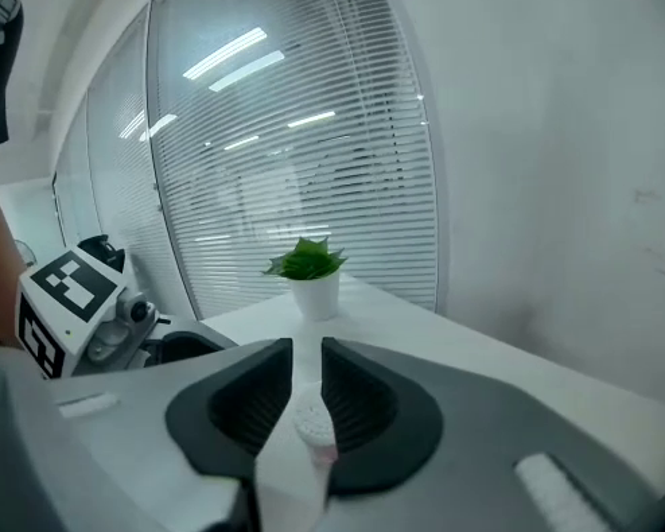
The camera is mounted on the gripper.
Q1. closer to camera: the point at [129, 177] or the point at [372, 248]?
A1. point at [372, 248]

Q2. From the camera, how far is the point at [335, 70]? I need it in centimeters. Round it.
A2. 42

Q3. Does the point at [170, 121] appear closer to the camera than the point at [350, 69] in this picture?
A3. no

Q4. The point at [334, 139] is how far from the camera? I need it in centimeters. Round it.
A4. 50

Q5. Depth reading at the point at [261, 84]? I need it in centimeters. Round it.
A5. 47

